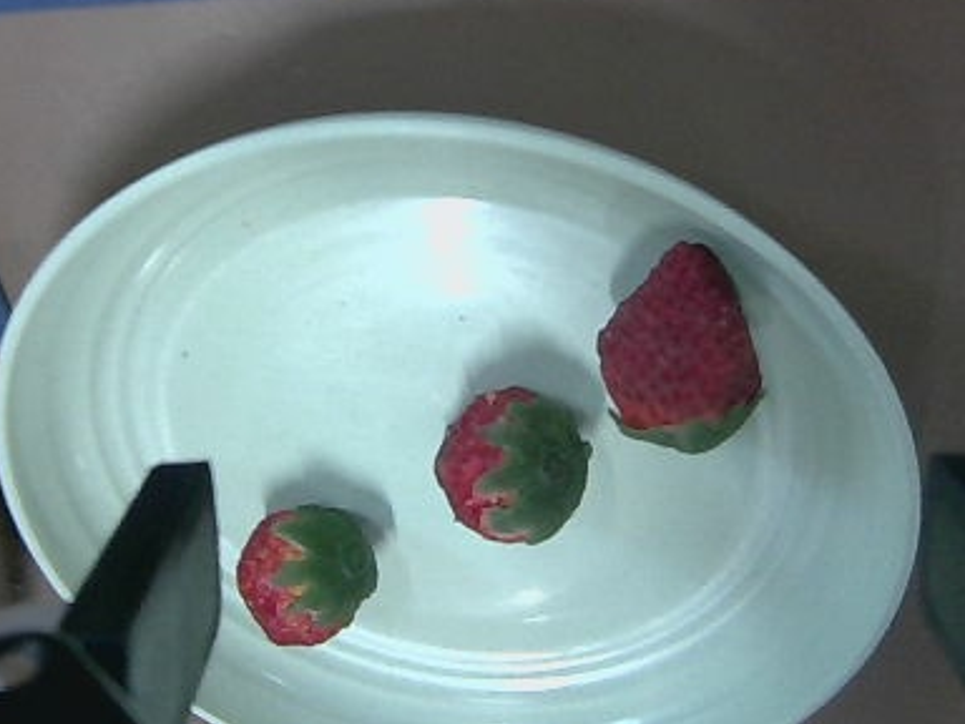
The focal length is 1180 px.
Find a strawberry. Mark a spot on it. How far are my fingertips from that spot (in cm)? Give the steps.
Where the fingertips would meet: pixel (566, 485), depth ≈ 15.9 cm
Strawberry: pixel (677, 355), depth ≈ 20.8 cm
Forward = object depth - fingertip depth = 20.8 - 15.9 = 4.9 cm
Right of the fingertips ≈ 2.3 cm
Down from the fingertips ≈ -1.1 cm
Distance = √(forward² + right² + down²) = √(4.9² + 2.3² + (-1.1)²) = 5.5 cm
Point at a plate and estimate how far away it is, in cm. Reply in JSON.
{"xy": [292, 302], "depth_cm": 24.9}
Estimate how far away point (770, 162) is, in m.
0.224
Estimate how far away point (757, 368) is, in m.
0.217
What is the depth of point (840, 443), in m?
0.239
